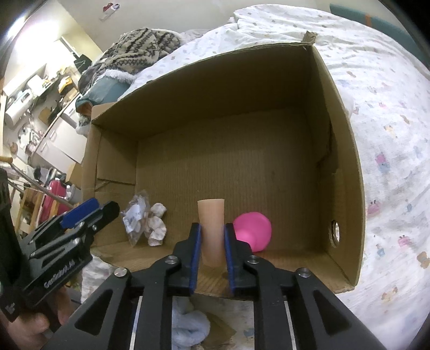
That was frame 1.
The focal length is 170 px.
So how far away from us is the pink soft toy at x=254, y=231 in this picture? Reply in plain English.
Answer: The z-distance from the camera to the pink soft toy at x=254, y=231 is 6.1 in.
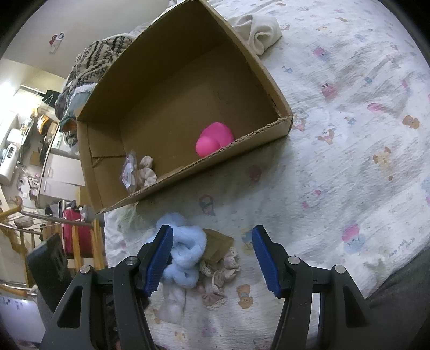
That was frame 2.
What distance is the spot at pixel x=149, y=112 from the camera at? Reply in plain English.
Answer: Along the camera's viewing axis, the spot at pixel x=149, y=112 is 10.1 in out.
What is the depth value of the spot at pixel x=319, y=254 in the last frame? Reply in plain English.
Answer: The z-distance from the camera to the spot at pixel x=319, y=254 in the last frame is 4.7 in.
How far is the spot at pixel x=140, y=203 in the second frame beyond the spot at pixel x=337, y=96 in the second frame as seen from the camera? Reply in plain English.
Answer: Depth-wise, the spot at pixel x=140, y=203 in the second frame exceeds the spot at pixel x=337, y=96 in the second frame by 5.1 in.
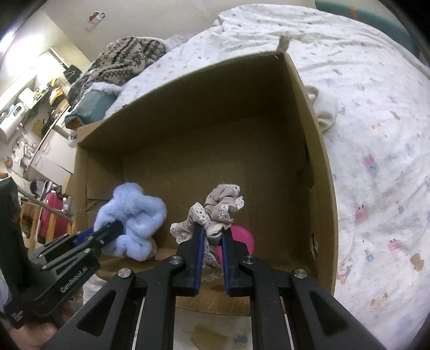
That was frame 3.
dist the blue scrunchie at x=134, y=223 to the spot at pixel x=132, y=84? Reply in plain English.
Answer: The direct distance between the blue scrunchie at x=134, y=223 and the spot at pixel x=132, y=84 works out to 24.4 in.
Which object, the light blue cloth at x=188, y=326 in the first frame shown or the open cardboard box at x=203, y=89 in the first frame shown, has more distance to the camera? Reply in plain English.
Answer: When the light blue cloth at x=188, y=326 in the first frame shown and the open cardboard box at x=203, y=89 in the first frame shown are compared by camera distance, the farther is the open cardboard box.
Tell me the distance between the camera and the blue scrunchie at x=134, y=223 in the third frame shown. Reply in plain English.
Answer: The distance between the lens and the blue scrunchie at x=134, y=223 in the third frame shown is 6.5 in.
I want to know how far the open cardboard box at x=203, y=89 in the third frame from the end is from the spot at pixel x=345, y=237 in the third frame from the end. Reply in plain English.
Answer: The actual distance between the open cardboard box at x=203, y=89 in the third frame from the end and the spot at pixel x=345, y=237 in the third frame from the end is close to 7.3 in.
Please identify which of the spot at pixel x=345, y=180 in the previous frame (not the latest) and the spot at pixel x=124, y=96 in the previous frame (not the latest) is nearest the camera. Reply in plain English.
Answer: Between the spot at pixel x=124, y=96 in the previous frame (not the latest) and the spot at pixel x=345, y=180 in the previous frame (not the latest), the nearer to the camera turns out to be the spot at pixel x=345, y=180 in the previous frame (not the latest).
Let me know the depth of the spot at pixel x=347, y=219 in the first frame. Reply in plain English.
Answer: The depth of the spot at pixel x=347, y=219 in the first frame is 3.3 in.
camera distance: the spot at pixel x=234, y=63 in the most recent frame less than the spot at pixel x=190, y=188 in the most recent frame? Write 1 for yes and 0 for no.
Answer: 1
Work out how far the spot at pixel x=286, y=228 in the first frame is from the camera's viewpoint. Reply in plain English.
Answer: From the lens, the spot at pixel x=286, y=228 in the first frame is about 6.6 in away.
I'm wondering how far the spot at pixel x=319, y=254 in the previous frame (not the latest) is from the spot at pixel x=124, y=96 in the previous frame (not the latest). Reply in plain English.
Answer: Straight-line distance, the spot at pixel x=124, y=96 in the previous frame (not the latest) to the spot at pixel x=319, y=254 in the previous frame (not the latest): 13.9 in.
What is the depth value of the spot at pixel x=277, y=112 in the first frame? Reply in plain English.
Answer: The distance between the lens and the spot at pixel x=277, y=112 in the first frame is 7.3 in.
